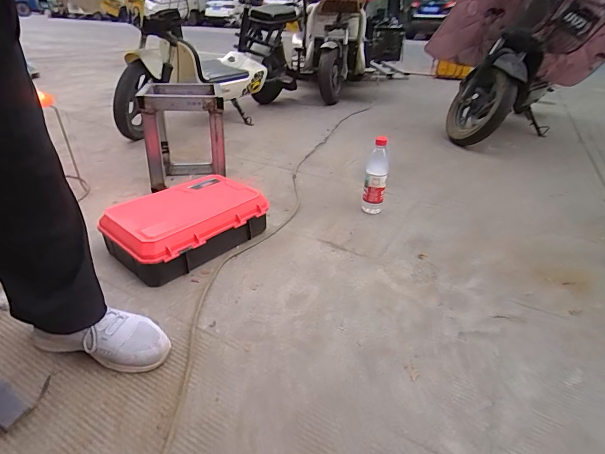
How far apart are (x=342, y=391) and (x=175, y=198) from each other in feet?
2.043

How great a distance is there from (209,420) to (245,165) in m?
1.079

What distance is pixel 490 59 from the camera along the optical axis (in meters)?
1.807

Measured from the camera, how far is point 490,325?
0.702 metres

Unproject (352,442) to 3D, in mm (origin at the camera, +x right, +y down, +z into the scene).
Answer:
(71, 311, 515)

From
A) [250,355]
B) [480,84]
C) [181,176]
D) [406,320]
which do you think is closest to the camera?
[250,355]

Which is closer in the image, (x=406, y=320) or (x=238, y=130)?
(x=406, y=320)

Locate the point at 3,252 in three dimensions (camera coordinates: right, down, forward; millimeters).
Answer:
(-443, 37, 530)

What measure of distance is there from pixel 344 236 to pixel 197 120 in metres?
1.100

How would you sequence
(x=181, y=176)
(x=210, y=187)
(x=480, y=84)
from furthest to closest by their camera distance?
(x=480, y=84) > (x=181, y=176) > (x=210, y=187)

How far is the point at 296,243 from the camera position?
3.239 ft

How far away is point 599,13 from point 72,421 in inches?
89.61

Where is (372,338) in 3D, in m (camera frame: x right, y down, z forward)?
(0.135, 0.216, 0.691)

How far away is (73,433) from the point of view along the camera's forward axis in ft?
1.678

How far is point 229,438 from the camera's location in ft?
1.691

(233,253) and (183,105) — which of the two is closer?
(233,253)

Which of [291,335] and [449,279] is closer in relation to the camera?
[291,335]

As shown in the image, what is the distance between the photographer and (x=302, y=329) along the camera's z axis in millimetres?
699

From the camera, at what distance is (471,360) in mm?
643

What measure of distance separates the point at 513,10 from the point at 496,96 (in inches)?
17.68

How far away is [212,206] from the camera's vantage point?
3.022ft

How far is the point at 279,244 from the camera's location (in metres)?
0.977

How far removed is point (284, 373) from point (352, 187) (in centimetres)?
88.3
